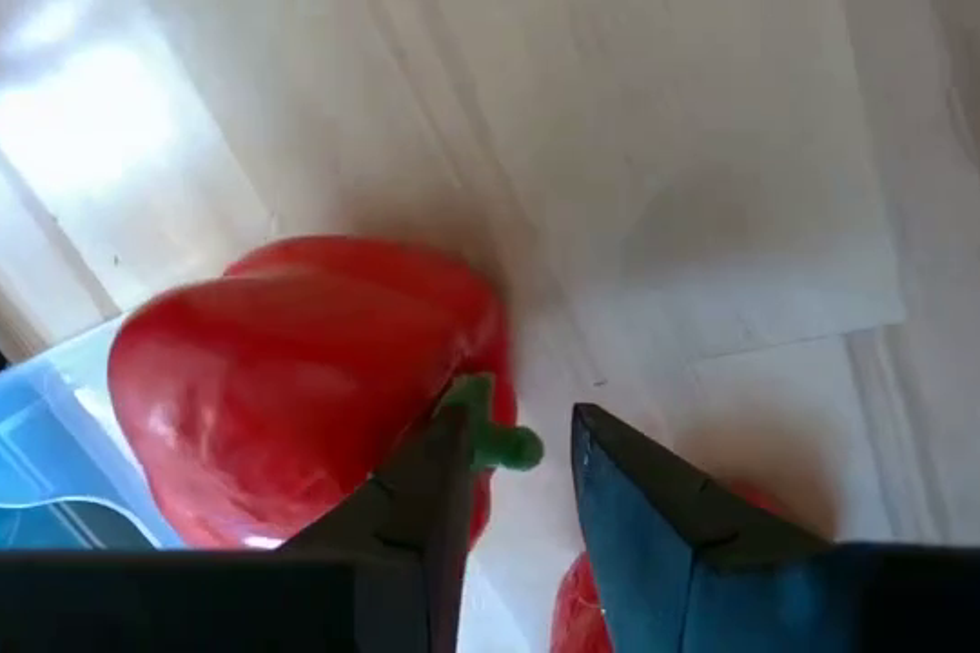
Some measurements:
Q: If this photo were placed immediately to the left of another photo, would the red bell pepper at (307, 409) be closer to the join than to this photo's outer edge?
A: no
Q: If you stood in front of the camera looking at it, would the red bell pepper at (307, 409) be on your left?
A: no
